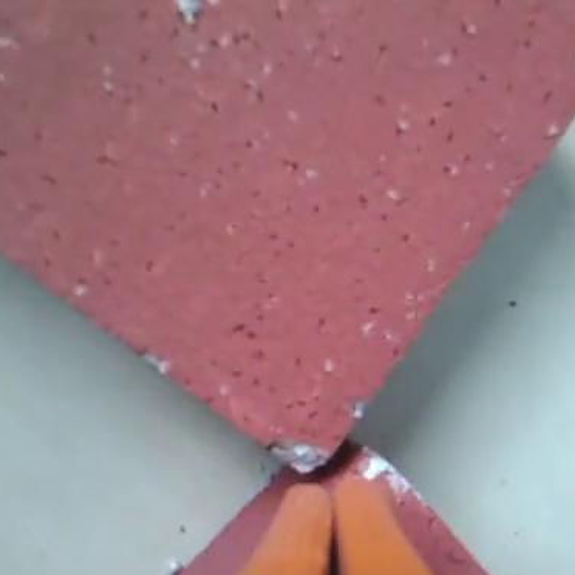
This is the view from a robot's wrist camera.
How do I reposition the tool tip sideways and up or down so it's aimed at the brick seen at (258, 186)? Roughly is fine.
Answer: 1 cm to the left, then 5 cm up
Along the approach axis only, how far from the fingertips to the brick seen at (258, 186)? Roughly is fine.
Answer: 5 cm
